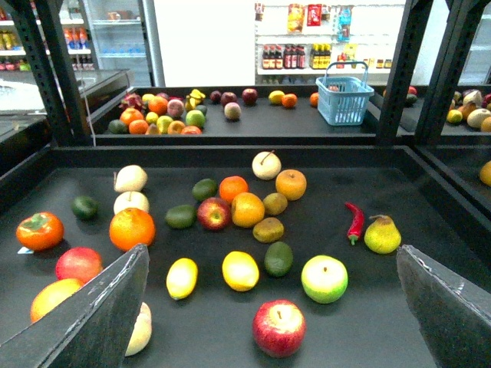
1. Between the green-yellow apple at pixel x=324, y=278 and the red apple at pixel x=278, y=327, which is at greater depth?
green-yellow apple
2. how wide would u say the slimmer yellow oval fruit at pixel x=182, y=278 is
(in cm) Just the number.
5.8
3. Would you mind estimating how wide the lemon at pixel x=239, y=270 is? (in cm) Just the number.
7.0
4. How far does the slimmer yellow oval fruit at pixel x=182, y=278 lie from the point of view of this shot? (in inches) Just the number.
22.2
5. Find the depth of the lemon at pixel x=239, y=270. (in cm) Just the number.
56.9
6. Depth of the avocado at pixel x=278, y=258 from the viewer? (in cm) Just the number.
60.6
